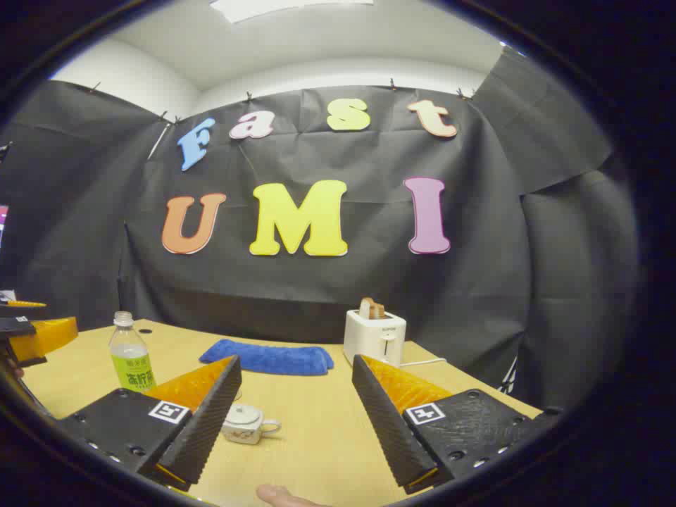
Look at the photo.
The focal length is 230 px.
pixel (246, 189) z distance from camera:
0.831 metres
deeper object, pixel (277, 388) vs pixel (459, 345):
pixel (459, 345)
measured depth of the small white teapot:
0.189 metres
